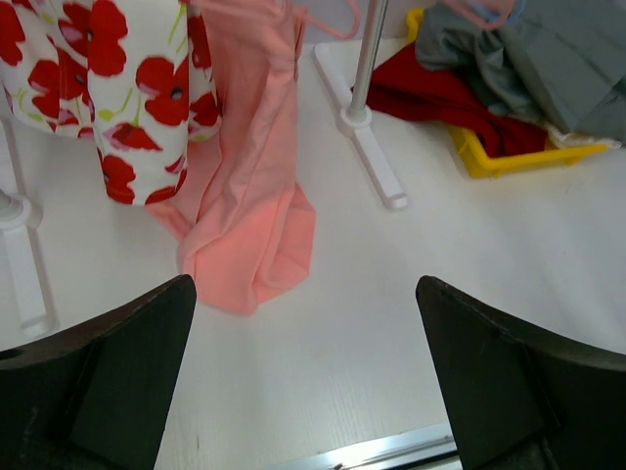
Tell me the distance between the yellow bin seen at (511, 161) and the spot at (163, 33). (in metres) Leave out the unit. 0.520
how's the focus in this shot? a bit soft overall
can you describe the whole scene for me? a white surface has a metal rack pole on a white foot, with a floral red and white fabric and a pink cloth hanging down at the upper left. a yellow container at the upper right holds grey and dark red clothes. two dark gripper fingers show at the bottom corners.
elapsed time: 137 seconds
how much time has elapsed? 137 seconds
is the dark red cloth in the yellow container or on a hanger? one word container
